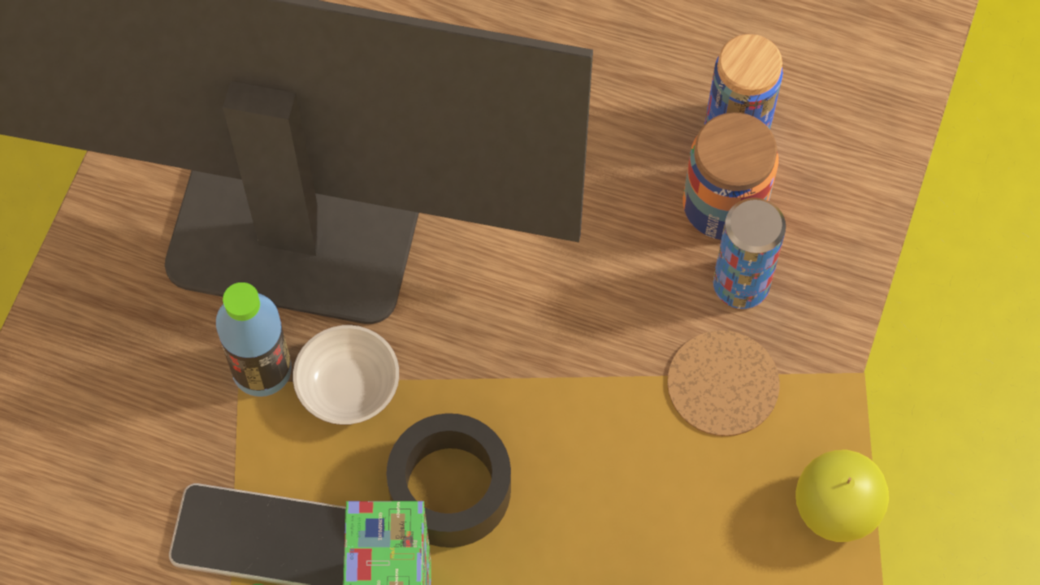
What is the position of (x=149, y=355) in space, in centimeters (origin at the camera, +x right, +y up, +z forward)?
(-33.9, -5.8, 196.2)

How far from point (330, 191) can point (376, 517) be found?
34.0cm

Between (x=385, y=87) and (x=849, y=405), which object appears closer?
(x=385, y=87)

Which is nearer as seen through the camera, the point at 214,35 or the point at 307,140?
the point at 214,35

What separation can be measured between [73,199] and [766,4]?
27.47 inches

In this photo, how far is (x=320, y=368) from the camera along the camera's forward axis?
1951 mm

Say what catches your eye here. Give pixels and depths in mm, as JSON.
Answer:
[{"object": "coaster", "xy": [723, 383], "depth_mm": 1948}, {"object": "monitor", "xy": [306, 132], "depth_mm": 1818}]

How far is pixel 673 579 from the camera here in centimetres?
187.9

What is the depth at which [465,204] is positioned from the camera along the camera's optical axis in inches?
74.21

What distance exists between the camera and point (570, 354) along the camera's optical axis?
1.964 m

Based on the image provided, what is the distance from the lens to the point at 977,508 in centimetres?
268.8

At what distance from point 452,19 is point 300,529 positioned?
1.763 ft

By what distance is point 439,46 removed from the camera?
163.7cm

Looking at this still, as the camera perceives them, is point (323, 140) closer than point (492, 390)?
Yes

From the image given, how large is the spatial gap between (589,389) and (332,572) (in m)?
0.286

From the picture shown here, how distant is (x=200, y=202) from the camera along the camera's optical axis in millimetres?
2013

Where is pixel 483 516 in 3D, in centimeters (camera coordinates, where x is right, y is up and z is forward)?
(-3.1, -19.3, 185.2)

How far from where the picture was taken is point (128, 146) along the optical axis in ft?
6.294
